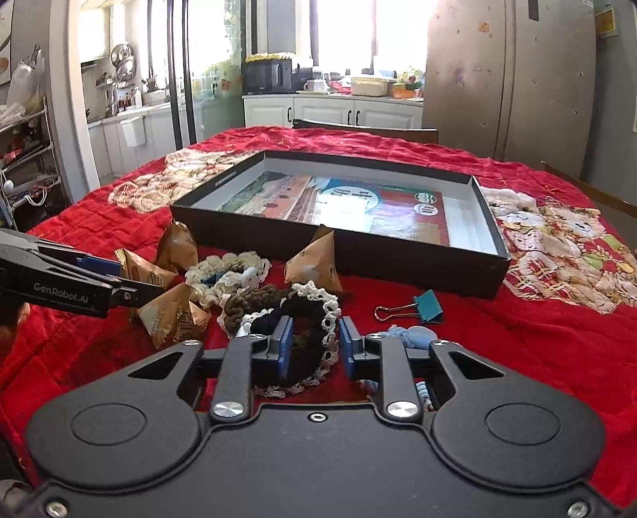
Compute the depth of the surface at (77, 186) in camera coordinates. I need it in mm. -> About 1117 mm.
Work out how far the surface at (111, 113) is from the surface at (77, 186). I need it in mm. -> Best guess: 2564 mm.
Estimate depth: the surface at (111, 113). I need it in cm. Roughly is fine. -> 278 cm or so.
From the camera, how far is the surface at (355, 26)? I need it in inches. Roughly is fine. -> Somewhere near 72 in.
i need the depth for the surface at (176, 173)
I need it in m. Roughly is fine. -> The depth is 0.49 m.
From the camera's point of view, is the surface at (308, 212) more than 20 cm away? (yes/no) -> yes
